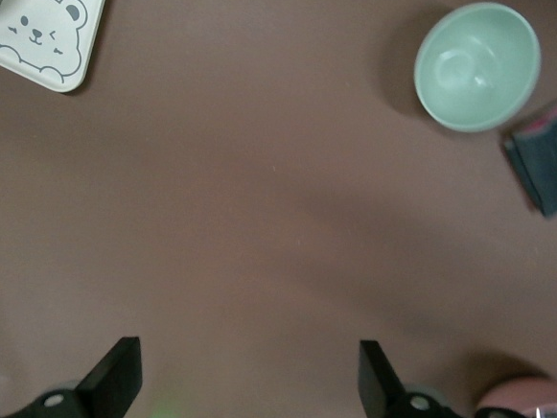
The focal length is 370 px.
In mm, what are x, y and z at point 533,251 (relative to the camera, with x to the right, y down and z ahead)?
(339, 57, 489)

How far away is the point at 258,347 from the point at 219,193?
251 millimetres

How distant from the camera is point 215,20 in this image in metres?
0.430

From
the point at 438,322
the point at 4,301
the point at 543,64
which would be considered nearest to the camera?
the point at 543,64

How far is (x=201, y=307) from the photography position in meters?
0.553

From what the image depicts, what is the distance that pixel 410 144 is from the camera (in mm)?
458

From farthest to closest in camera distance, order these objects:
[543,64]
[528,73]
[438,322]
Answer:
[438,322], [543,64], [528,73]

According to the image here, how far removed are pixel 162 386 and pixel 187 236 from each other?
0.280 m

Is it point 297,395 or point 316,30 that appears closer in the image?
point 316,30

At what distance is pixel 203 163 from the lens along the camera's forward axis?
1.589 ft

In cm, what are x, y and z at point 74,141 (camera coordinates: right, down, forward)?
(-27.0, -8.9, 48.7)

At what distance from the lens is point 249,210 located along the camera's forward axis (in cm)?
50.0

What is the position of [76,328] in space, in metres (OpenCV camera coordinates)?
(-0.323, 0.190, 0.583)

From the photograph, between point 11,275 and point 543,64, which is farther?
point 11,275

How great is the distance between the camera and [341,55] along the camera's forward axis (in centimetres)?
43.2

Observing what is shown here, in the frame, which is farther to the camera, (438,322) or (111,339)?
(111,339)

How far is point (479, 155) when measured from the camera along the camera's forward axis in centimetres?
45.6

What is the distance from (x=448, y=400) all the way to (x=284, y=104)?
514 millimetres

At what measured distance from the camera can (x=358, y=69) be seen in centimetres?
43.5

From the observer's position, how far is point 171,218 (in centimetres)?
51.2

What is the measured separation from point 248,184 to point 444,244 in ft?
0.897

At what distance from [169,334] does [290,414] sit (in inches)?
9.53

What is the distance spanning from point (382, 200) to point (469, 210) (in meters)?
0.113
